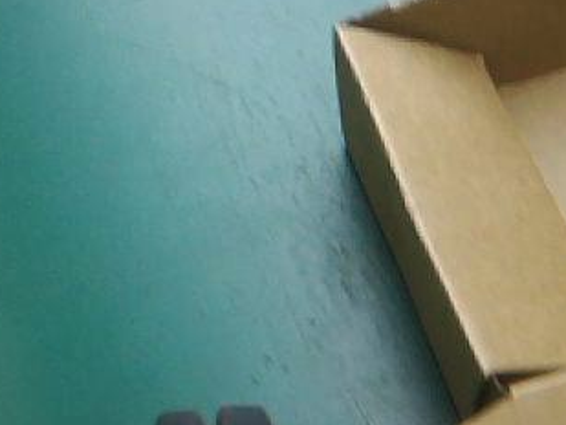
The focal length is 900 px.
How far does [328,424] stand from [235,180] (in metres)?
0.149

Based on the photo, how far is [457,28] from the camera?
1.489 feet

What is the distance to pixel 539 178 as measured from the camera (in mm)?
454

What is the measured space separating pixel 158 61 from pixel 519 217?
252mm

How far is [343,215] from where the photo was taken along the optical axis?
0.497 meters

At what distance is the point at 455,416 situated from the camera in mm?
441

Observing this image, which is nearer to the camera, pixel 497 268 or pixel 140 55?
pixel 497 268

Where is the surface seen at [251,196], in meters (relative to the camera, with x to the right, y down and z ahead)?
(-0.018, -0.009, 0.508)

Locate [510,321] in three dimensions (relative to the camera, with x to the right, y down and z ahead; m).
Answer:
(0.086, 0.042, 0.355)

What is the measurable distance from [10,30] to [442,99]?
301 mm

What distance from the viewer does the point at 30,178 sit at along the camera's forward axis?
0.529 m

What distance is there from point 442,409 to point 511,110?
17.0 cm

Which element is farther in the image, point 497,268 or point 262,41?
point 262,41

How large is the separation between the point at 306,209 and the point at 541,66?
0.482 feet

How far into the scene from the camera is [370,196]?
0.480 meters

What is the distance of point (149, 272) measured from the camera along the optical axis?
0.492 m

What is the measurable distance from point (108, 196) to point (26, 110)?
8.8cm

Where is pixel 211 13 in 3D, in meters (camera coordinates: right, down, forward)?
(-0.045, -0.125, 0.572)

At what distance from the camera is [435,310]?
394mm

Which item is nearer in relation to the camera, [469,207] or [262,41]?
[469,207]

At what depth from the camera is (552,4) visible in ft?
1.508
